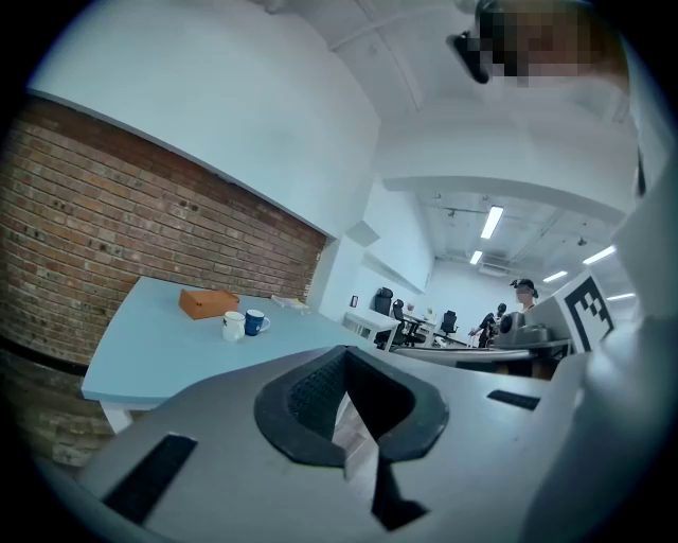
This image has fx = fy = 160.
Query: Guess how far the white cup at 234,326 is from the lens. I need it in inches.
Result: That's 18.0 inches.
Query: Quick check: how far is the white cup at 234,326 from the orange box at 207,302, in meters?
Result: Approximately 0.202 meters.
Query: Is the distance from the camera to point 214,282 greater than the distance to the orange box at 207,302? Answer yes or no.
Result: yes
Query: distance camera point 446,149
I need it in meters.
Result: The camera is 1.065 meters from point 446,149.
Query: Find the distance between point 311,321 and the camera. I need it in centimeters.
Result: 100.8 centimeters from the camera.
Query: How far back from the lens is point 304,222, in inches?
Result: About 46.8 inches.
